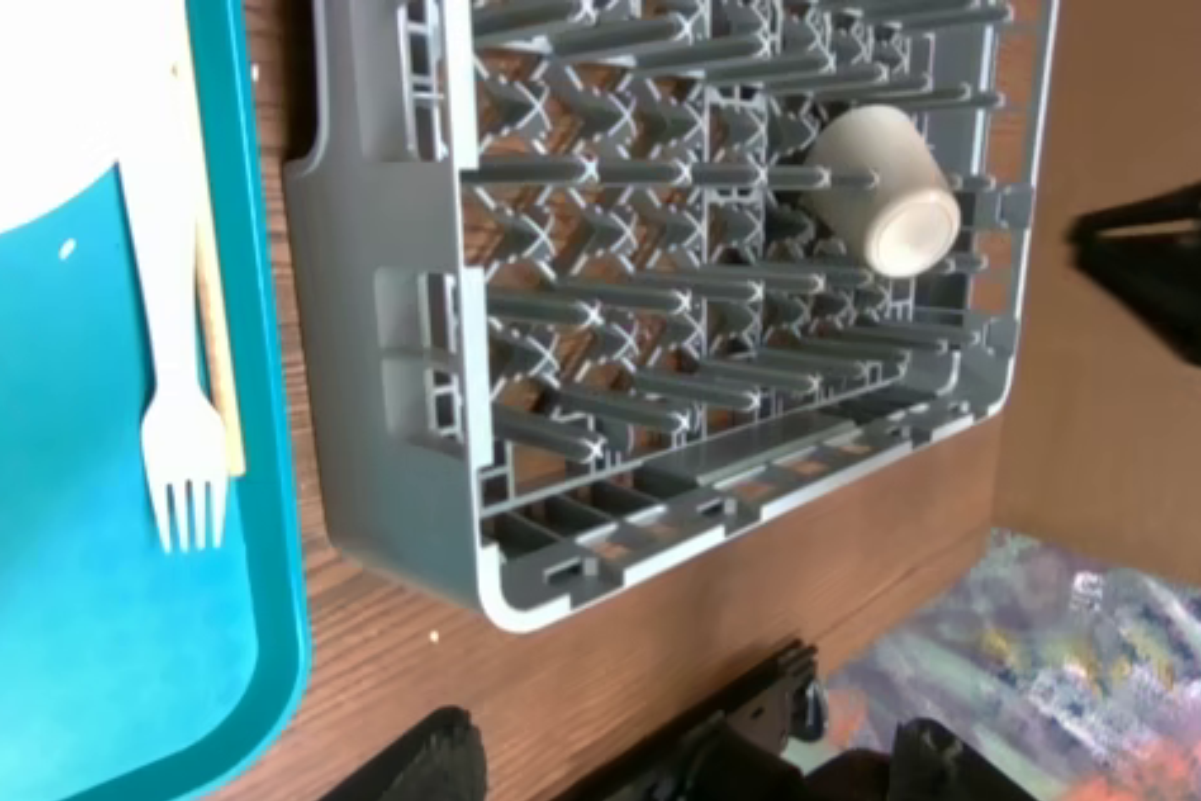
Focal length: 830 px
Which vertical direction in the frame gets the grey rack located at (616, 358) over to the cup?
up

in this photo, which way does the grey rack located at (616, 358) have to slide to end up at the cup: right or left?
right

Estimate the width of the cup: is it above 30 mm?
yes

